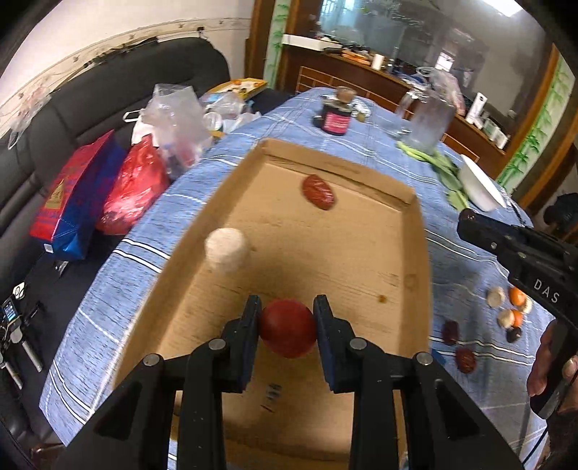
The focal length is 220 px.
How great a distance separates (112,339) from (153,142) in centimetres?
64.7

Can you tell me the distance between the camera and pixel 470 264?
24.1cm

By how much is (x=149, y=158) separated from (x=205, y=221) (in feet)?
1.58

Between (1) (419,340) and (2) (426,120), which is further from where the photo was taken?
(2) (426,120)

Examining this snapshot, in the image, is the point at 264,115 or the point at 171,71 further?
the point at 171,71

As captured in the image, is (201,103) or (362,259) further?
(201,103)

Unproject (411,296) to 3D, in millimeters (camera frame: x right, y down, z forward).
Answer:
(119, 51, 186)

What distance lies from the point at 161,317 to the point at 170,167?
0.59m

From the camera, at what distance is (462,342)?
6.88 inches

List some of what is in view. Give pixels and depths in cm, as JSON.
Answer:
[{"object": "shallow cardboard tray", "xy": [421, 253], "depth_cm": 19.8}, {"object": "round red fruit", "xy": [287, 332], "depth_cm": 9.5}, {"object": "red date", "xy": [319, 192], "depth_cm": 23.1}]

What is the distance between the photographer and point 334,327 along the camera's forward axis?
8.7cm

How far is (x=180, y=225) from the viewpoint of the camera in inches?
7.52

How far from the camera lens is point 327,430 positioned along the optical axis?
12.1 centimetres

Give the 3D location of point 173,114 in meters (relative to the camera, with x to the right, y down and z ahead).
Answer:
(-0.311, -0.349, 0.472)

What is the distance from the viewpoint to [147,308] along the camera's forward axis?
12.3cm

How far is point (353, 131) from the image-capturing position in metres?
0.38

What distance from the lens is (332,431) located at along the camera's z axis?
12.1 centimetres

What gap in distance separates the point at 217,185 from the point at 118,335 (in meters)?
0.18
